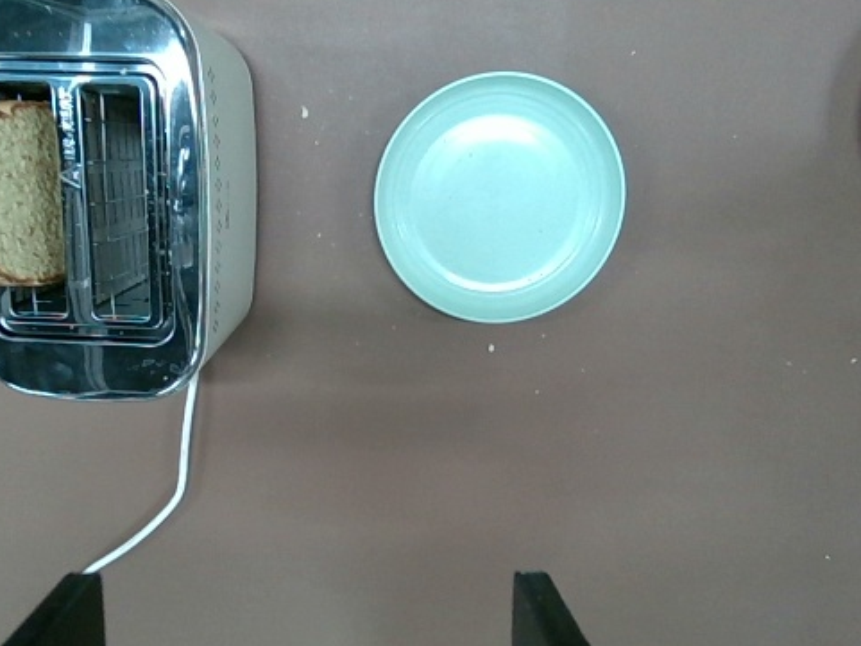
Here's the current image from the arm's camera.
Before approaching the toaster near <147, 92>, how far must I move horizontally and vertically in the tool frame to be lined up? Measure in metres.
Go 0.107 metres left and 0.173 metres up.
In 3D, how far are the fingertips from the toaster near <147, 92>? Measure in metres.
Around 0.317 metres, I'd say.
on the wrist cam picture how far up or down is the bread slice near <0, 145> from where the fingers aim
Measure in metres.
Roughly 0.141 metres up.
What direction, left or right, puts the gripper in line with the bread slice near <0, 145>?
Easy: left.
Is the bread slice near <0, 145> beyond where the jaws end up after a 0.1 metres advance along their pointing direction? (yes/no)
Yes.
